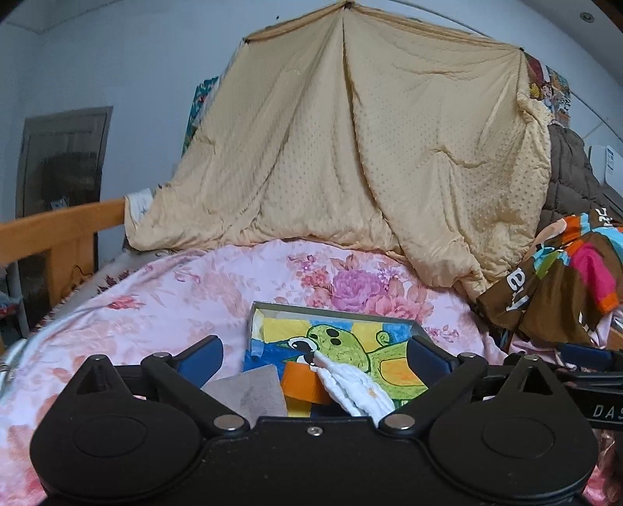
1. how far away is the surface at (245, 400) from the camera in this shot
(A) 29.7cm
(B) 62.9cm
(A) 29.7cm
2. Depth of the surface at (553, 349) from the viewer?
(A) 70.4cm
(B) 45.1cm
(B) 45.1cm
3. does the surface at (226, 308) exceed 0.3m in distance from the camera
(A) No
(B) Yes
(B) Yes
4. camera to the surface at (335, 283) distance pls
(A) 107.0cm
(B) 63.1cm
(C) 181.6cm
(B) 63.1cm
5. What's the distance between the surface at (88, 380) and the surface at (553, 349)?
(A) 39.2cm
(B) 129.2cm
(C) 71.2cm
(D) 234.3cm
(C) 71.2cm
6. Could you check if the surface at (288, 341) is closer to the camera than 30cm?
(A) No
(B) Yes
(A) No
